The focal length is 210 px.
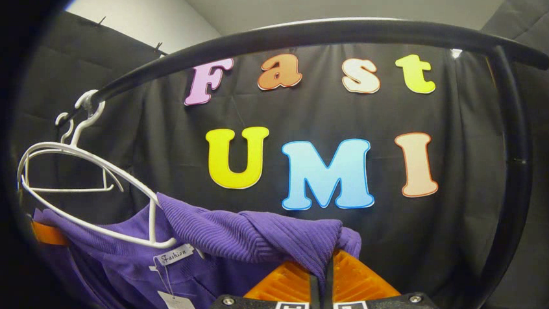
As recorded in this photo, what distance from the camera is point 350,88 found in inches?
34.65

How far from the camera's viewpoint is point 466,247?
0.464m

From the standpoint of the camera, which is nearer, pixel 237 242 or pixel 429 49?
pixel 237 242

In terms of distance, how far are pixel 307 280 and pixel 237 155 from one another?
2.997 feet

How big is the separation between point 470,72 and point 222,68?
1.305 meters

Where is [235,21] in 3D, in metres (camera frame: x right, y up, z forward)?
(-0.622, 1.921, 2.161)

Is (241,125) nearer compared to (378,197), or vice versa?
(378,197)

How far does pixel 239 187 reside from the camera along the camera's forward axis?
3.127 feet

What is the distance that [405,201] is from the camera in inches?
28.54

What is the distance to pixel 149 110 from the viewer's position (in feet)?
3.613

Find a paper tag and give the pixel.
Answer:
[179,308]

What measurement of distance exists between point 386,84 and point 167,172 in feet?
4.090

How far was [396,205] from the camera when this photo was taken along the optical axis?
2.412 feet

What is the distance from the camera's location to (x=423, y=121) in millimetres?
752

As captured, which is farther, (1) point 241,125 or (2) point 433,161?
(1) point 241,125

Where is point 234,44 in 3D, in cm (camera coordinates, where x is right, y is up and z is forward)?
(-3.0, 8.0, 11.8)

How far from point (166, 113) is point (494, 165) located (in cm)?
161.4

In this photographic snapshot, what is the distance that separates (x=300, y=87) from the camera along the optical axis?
951mm
